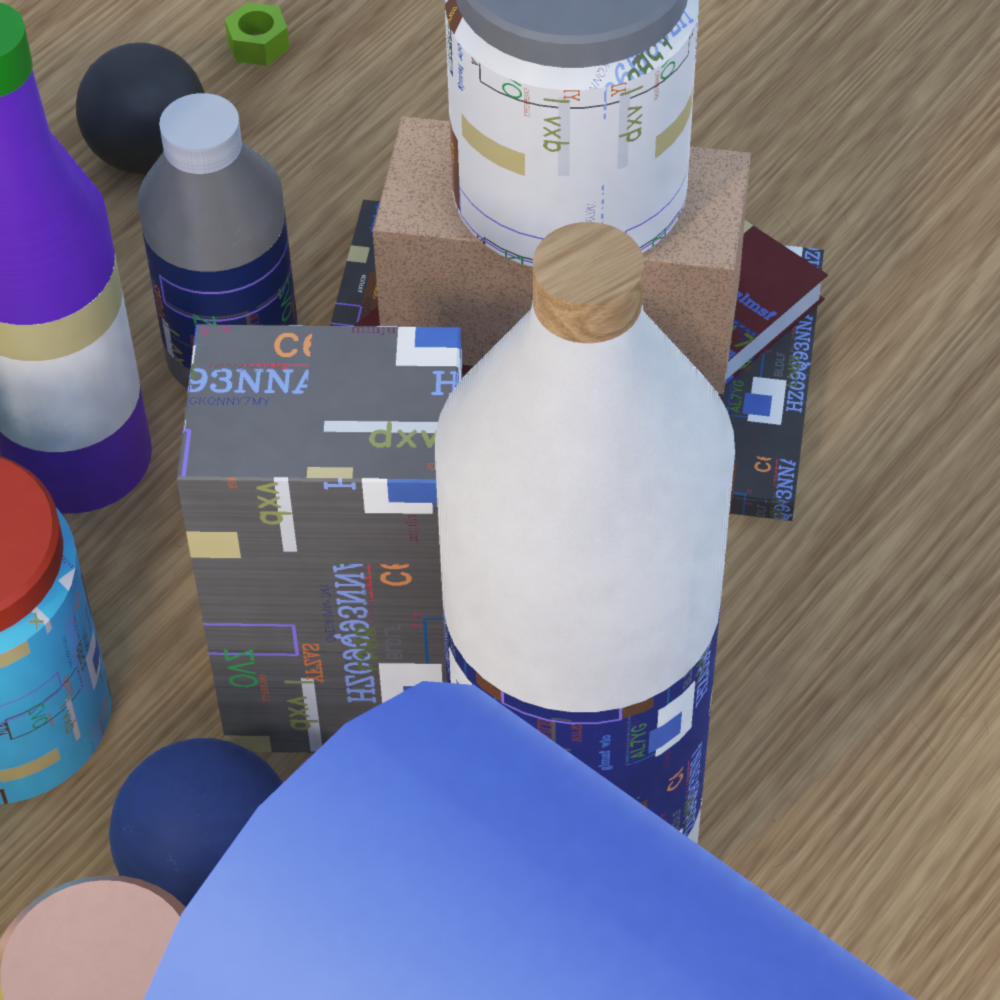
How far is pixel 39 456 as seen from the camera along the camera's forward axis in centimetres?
101.4

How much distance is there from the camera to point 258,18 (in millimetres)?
1201

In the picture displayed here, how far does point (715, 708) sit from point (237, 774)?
0.193 m

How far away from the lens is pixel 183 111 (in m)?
0.991

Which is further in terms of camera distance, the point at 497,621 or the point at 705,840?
the point at 705,840

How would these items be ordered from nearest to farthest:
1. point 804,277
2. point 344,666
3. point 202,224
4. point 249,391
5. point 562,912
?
point 562,912 → point 249,391 → point 344,666 → point 202,224 → point 804,277

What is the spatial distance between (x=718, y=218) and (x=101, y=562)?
276mm

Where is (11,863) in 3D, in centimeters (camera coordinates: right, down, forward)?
(-17.7, 13.2, 94.7)

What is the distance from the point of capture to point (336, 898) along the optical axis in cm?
44.7

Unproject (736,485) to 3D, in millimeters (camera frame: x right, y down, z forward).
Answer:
(94, -6, 1032)

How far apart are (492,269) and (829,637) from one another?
19.2 cm

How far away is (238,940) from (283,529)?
0.416 meters

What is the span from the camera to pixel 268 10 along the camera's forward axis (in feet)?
3.927

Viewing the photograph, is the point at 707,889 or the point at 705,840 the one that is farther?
the point at 705,840

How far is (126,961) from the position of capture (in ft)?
2.583

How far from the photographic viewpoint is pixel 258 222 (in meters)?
1.007

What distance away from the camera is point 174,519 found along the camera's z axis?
1.039m
